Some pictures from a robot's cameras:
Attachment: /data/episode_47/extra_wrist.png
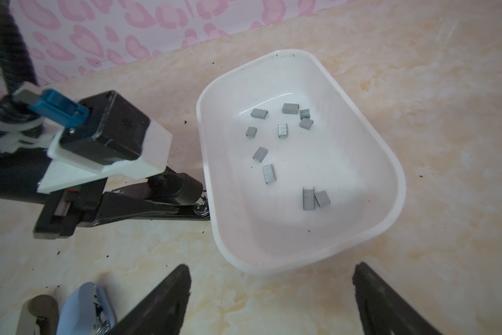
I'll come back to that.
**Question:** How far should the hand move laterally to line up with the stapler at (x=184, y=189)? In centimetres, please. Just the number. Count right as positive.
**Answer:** -8.2

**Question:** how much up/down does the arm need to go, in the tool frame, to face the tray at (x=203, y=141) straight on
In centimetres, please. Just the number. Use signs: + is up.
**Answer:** 1.4

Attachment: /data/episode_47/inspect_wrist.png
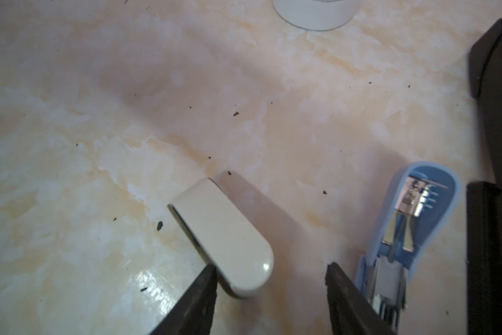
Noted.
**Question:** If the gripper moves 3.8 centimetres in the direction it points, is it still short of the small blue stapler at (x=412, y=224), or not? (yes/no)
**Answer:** No.

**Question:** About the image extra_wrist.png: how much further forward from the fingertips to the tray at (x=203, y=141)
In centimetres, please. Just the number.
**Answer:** 13.8

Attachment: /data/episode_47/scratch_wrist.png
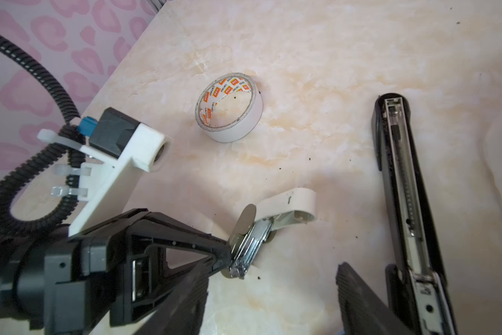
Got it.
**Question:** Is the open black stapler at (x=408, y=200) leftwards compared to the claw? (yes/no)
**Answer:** No.

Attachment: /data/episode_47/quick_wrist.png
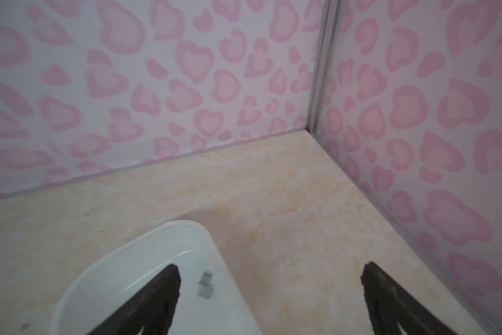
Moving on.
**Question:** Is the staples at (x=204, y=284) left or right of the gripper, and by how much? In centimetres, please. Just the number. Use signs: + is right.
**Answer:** -8.9

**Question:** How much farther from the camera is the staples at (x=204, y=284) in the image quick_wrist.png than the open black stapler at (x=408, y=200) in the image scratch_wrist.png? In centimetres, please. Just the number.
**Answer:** 12.9

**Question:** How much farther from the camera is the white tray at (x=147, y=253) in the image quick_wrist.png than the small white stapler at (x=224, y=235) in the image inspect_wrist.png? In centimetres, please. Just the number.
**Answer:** 17.5

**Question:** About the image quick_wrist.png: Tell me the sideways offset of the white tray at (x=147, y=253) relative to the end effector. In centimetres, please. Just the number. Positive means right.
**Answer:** -16.7

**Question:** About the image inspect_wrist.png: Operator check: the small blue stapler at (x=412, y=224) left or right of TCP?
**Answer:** right

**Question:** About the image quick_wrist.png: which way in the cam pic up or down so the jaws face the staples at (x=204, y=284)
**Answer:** down

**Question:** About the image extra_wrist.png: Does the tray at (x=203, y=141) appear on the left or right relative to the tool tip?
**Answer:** left

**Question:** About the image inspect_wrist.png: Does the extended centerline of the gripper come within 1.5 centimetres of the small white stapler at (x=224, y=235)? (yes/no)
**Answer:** No.

